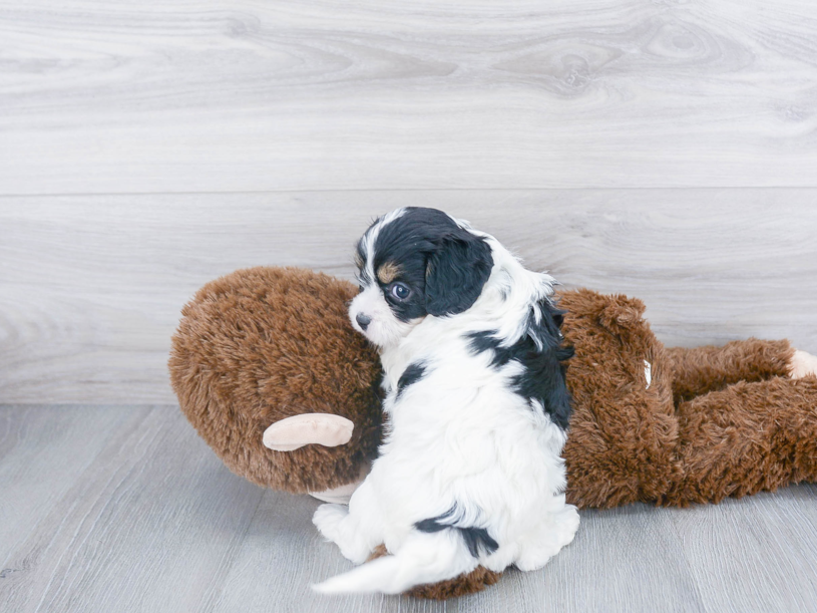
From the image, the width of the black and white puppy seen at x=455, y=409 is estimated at 4.7 inches.
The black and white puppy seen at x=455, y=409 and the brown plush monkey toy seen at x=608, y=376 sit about 6.1 inches from each other.
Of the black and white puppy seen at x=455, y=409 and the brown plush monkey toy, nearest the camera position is the black and white puppy.
